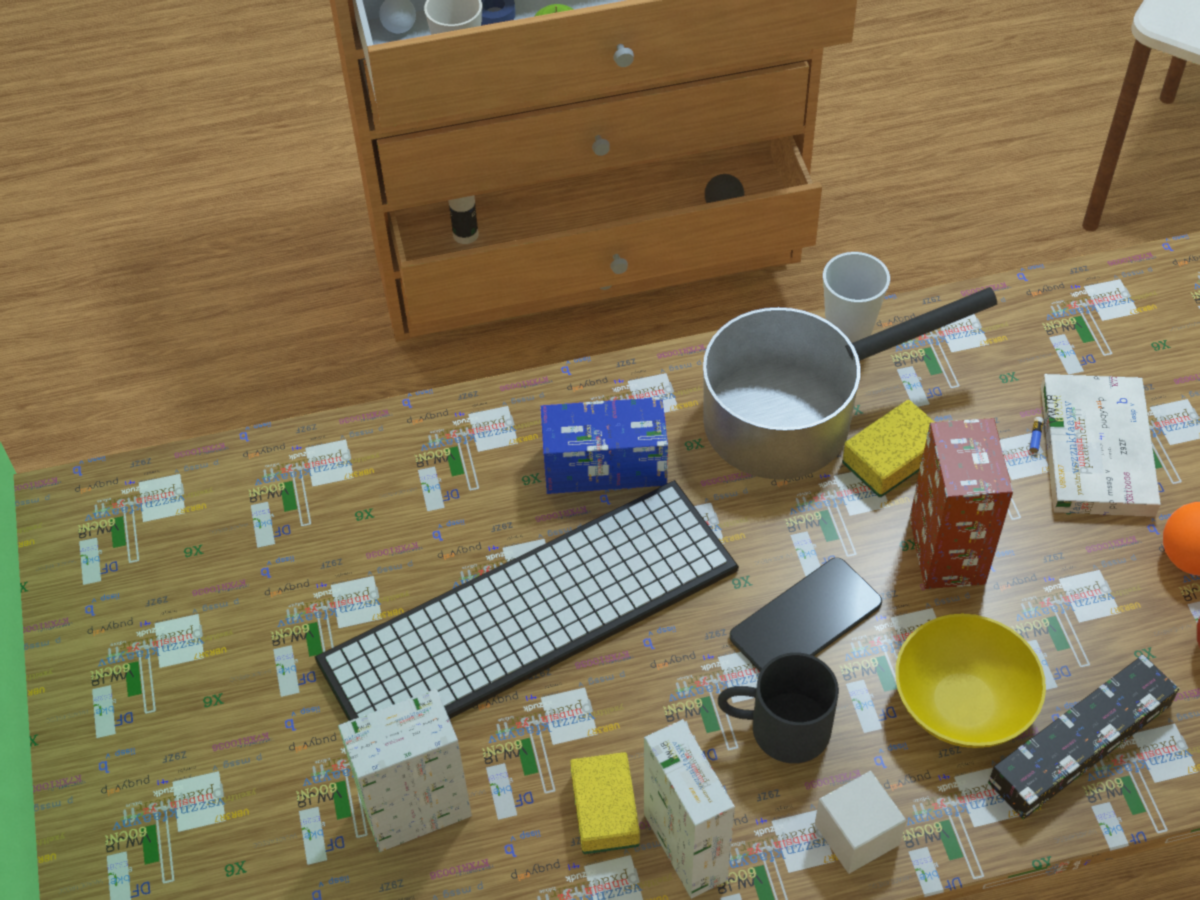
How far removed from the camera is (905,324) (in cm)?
194.2

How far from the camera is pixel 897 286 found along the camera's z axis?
3.095 m

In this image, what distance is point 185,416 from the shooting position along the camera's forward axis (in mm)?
2958

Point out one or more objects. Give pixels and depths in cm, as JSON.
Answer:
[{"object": "battery", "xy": [1036, 435], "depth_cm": 196.9}]

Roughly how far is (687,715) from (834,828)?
7.90 inches

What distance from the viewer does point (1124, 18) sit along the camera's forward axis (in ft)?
11.462

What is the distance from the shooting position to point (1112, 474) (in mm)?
1919

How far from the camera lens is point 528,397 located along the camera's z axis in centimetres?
202.8

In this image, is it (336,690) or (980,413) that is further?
(980,413)

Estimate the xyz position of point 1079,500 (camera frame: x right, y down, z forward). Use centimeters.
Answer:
(51.4, 5.4, 190.0)

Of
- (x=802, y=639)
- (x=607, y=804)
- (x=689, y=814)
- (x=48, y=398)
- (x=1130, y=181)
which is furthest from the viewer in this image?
(x=1130, y=181)

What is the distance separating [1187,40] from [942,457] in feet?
4.400

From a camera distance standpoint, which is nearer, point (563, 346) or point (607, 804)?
point (607, 804)

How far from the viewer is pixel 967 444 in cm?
176.4

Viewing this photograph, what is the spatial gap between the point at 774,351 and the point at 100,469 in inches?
30.39

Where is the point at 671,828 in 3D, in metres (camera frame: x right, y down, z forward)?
(0.066, 0.349, 1.631)

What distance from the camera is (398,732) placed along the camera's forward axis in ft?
5.248

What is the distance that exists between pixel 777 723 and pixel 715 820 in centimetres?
17.2
